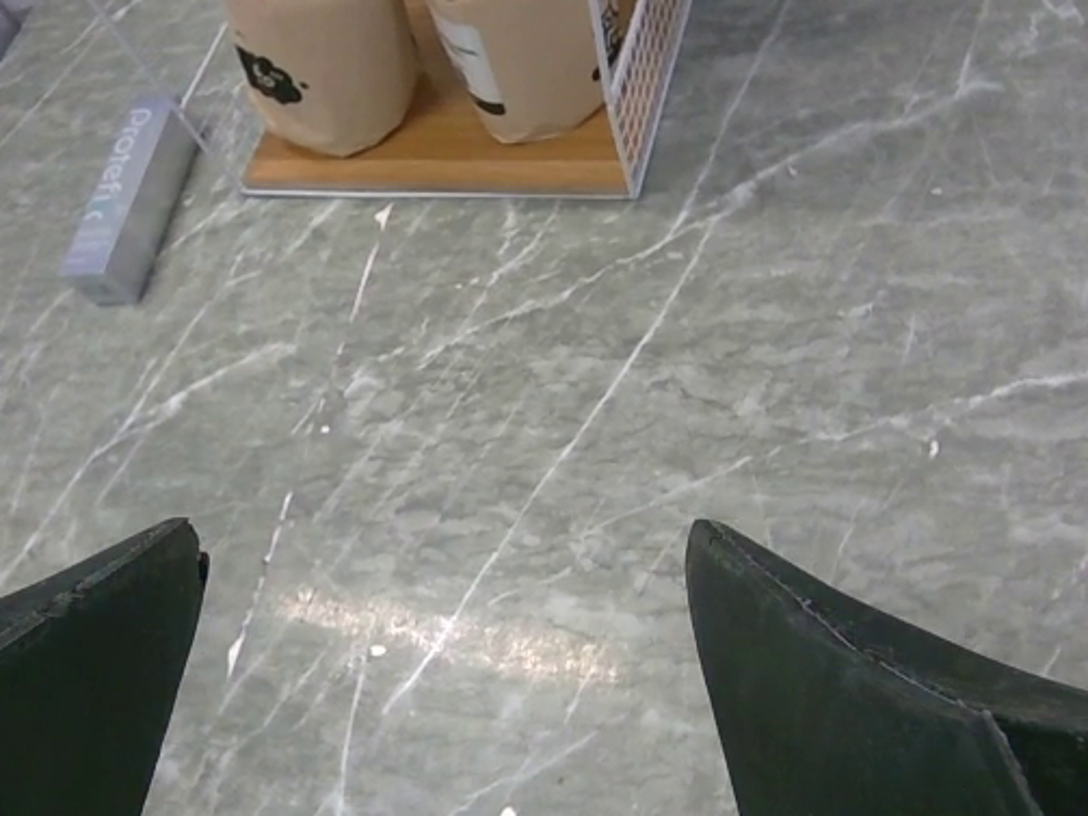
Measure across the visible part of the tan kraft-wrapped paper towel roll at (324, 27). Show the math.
Physical span ~ 10.7 cm
Opposite edges: (238, 50), (404, 7)
Span in the image = sqrt((404 - 238)**2 + (50 - 7)**2) = 171 px
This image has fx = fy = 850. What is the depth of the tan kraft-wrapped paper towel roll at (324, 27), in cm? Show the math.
Distance = focal length * physical span / span in the image = 850 * 10.7 / 171 = 53.2 cm
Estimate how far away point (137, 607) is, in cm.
12.2
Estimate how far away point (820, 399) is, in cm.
42.8
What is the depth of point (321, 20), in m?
0.499
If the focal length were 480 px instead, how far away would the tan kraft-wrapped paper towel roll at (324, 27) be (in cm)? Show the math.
Distance = focal length * physical span / span in the image = 480 * 10.7 / 171 = 30.0 cm
